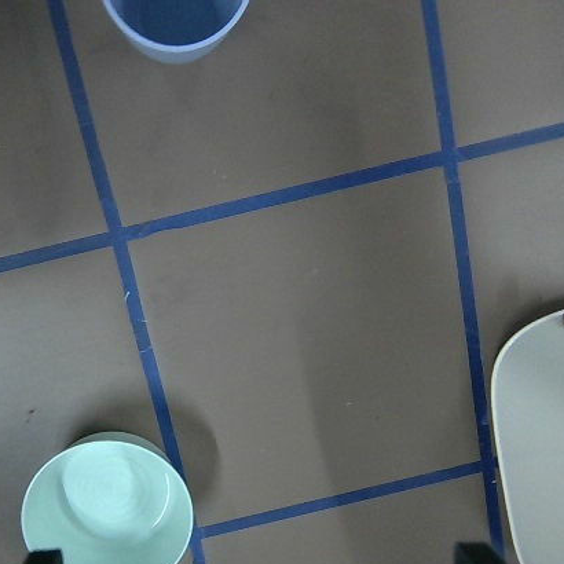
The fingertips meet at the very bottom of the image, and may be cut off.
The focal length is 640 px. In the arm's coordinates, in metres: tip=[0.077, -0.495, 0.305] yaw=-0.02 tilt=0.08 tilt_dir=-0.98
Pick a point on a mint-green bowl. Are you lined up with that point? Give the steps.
Mint-green bowl: at (109, 502)
Where the gripper would land: (206, 337)
Offset right in the picture ≈ -0.076 m
Offset up in the picture ≈ -0.127 m
Picture right, in the arm's axes = (cos(yaw), sin(yaw)) = (cos(-0.02), sin(-0.02)) = (1.000, -0.020)
Picture up, in the arm's axes = (-sin(yaw), cos(yaw)) = (0.020, 1.000)
Move = offset right · picture right + offset up · picture up = -0.076 · (1.000, -0.020) + (-0.127) · (0.020, 1.000) = (-0.079, -0.125) m
Target = tip + move = (0.077, -0.495) + (-0.079, -0.125) = (-0.002, -0.620) m
Length of the move = √((-0.079)² + (-0.125)²) = 0.148 m
Lined up (within 0.02 m)? 0.148 ≥ 0.02, so no
